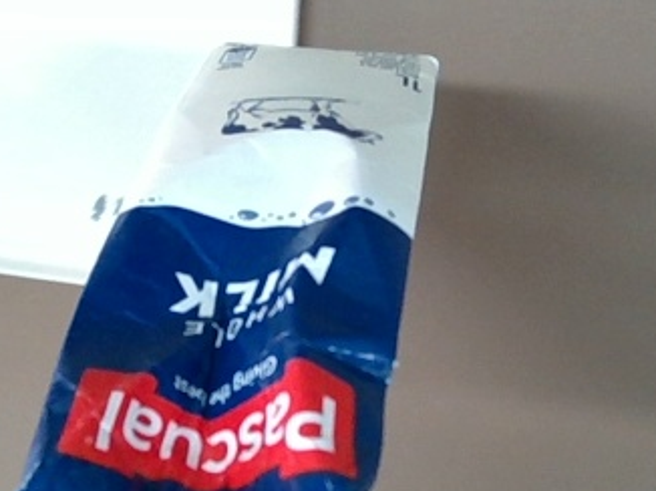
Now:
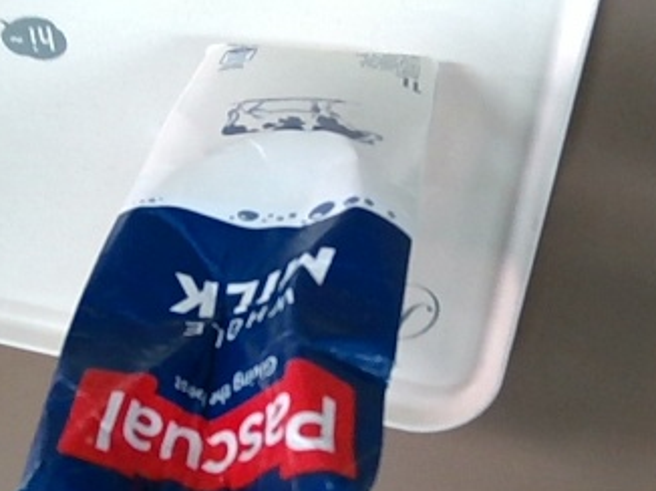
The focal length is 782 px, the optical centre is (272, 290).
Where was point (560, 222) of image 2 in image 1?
hidden
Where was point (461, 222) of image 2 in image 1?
hidden
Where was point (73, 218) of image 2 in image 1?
out of view
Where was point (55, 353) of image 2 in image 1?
out of view
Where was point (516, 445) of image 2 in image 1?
hidden
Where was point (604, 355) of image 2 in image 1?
hidden
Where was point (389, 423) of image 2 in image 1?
hidden
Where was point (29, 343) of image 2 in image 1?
out of view
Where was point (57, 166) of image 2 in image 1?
out of view
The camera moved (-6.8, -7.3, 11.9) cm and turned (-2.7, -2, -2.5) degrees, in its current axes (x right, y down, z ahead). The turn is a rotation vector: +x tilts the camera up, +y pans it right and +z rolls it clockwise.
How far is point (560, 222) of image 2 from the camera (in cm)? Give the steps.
Match in image 1: hidden, so can't triangulate
Estimated depth ≈ 28.2 cm
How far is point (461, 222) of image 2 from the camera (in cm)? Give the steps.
Match in image 1: hidden, so can't triangulate
Estimated depth ≈ 29.0 cm
